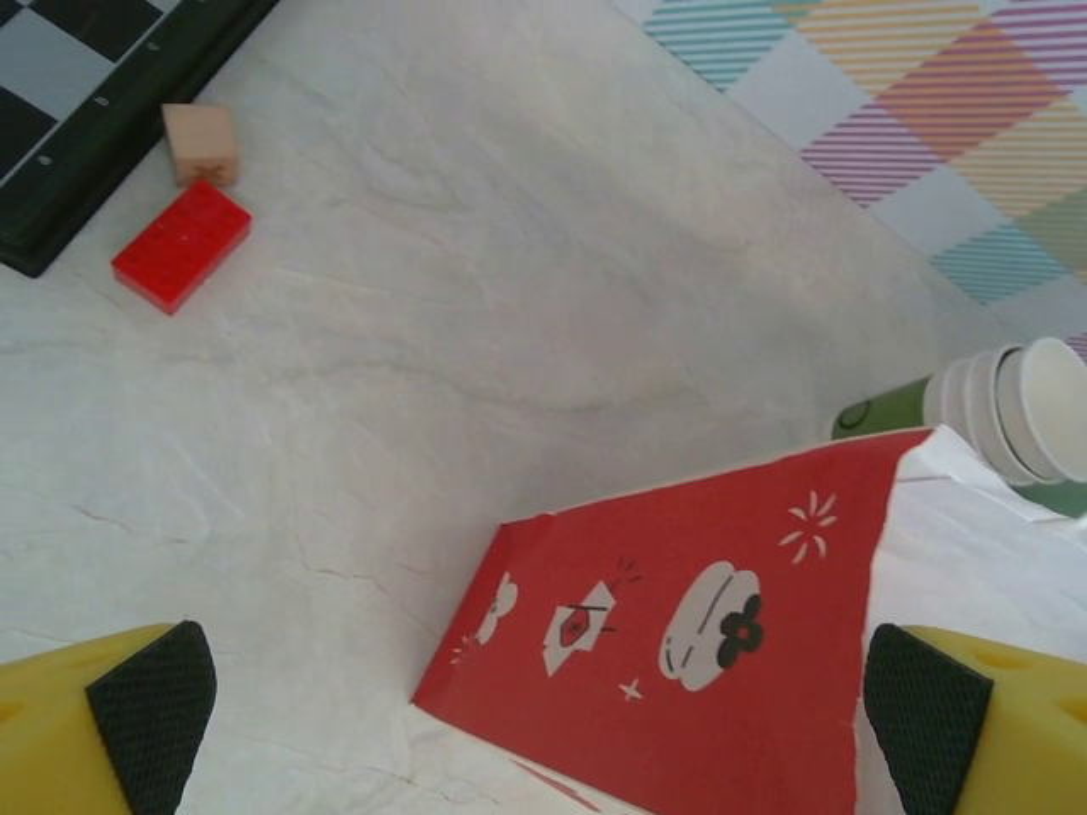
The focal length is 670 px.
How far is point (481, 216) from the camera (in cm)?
42.7
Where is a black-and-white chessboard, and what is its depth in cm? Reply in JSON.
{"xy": [89, 67], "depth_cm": 30.3}
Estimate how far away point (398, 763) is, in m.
0.333
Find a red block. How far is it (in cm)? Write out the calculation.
Position in the image: (187, 241)
Opposite edges: (137, 293), (226, 197)
Size in pixels = sqrt((226 - 137)^2 + (293 - 197)^2) = 131 px
True size ≈ 6.5 cm
Depth = focal length * true size / size in pixels = 670 * 6.5 / 131 = 33.2 cm
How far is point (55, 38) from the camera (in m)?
0.299
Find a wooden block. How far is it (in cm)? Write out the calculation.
Position in the image: (197, 128)
Opposite edges: (172, 149), (234, 137)
Size in pixels = sqrt((234 - 172)^2 + (149 - 137)^2) = 63 px
True size ≈ 2.9 cm
Depth = focal length * true size / size in pixels = 670 * 2.9 / 63 = 30.8 cm
